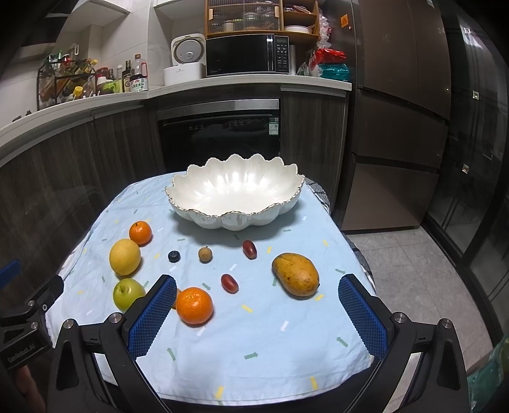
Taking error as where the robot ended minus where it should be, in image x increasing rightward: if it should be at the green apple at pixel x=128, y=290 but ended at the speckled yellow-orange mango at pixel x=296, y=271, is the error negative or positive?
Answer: positive
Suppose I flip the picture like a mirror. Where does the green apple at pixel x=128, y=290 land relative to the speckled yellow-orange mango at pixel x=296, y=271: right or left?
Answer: right
